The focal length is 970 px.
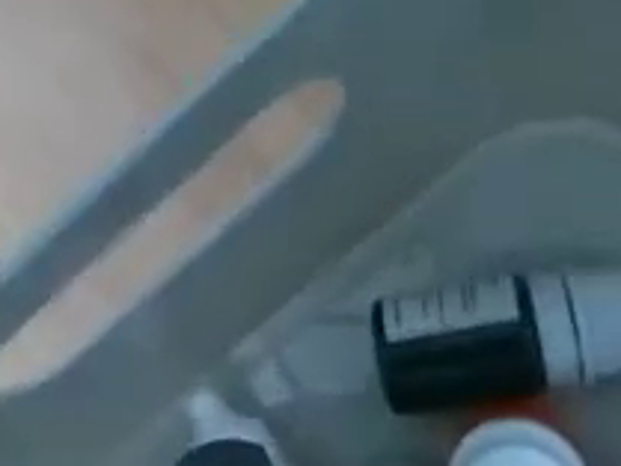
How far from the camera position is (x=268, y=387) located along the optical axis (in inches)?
6.59

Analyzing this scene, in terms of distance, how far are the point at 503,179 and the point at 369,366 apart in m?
0.037

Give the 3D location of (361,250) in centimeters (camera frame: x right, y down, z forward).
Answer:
(0.8, 0.3, 16.6)

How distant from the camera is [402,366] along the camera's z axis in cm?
14.5

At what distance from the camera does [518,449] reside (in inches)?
5.14

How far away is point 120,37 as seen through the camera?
0.612ft

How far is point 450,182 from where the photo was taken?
0.164m

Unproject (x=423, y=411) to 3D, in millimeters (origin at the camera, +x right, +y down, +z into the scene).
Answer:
(17, 27, 148)

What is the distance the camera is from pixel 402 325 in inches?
5.83

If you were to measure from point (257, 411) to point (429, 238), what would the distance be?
41 mm

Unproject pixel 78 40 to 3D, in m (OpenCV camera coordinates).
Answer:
(-0.046, -0.038, 0.189)

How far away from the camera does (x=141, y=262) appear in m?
0.176

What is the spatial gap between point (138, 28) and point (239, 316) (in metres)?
0.061

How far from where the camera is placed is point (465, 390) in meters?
0.146

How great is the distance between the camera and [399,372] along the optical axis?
0.145 metres
